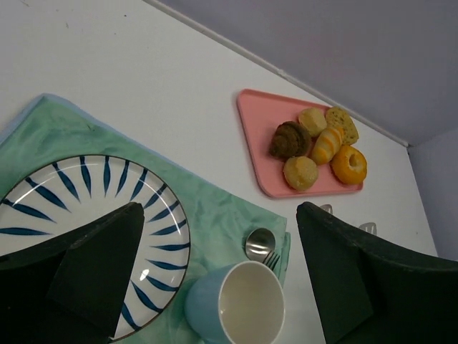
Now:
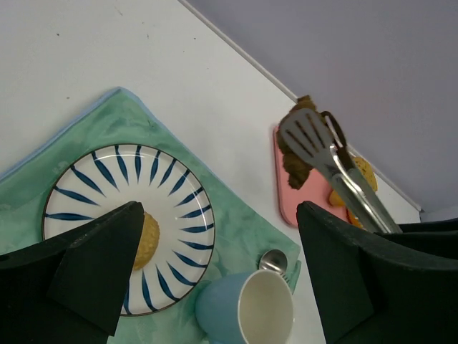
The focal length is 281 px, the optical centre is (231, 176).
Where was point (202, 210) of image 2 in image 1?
[169, 208]
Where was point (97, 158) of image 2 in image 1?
[35, 183]
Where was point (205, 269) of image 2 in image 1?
[185, 270]
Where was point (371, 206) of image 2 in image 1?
moved
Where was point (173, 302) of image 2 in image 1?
[157, 313]
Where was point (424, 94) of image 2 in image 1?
[390, 24]
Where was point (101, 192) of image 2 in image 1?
[50, 218]
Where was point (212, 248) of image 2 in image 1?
[189, 245]
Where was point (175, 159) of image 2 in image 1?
[128, 161]
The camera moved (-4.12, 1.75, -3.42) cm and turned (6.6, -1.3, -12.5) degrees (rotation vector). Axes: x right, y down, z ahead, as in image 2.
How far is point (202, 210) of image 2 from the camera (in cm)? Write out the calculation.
In image 1: (169, 208)
Lens distortion: small
Corrected for the turn = (169, 208) rotated by (-6.6, 1.3, 12.5) degrees = (166, 227)
Disparity in x = 166 − 202 = -36 px
Pixels from centre = 166 − 231 = -65 px
Depth = (focal length × move right − pixels from centre × move ahead) / disparity = (281 × (-4.12) − (-65) × (-3.42)) / (-36) = (-1157.72 − 222.3) / (-36) = -1380.02 / (-36) = 38.3 cm
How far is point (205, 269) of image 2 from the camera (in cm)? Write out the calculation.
In image 1: (185, 270)
Lens distortion: small
Corrected for the turn = (185, 270) rotated by (-6.6, 1.3, 12.5) degrees = (166, 295)
Disparity in x = 166 − 205 = -39 px
Pixels from centre = 166 − 231 = -65 px
Depth = (focal length × move right − pixels from centre × move ahead) / disparity = (281 × (-4.12) − (-65) × (-3.42)) / (-39) = (-1157.72 − 222.3) / (-39) = -1380.02 / (-39) = 35.4 cm
